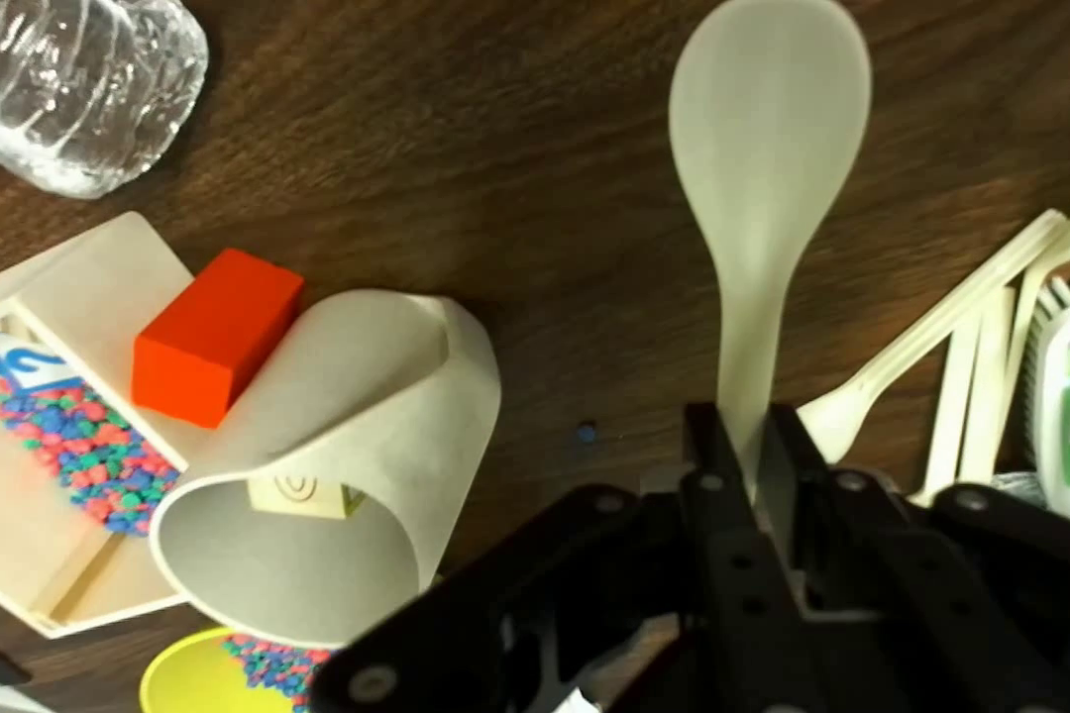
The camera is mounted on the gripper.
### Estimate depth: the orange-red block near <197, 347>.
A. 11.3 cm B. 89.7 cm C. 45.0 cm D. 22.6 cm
D. 22.6 cm

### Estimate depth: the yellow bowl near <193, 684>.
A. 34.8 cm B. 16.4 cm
A. 34.8 cm

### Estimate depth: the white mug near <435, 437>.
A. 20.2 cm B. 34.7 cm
A. 20.2 cm

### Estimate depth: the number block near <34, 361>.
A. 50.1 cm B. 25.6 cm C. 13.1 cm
B. 25.6 cm

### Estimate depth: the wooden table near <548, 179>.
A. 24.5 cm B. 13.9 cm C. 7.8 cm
A. 24.5 cm

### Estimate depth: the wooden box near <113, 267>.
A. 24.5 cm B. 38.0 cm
A. 24.5 cm

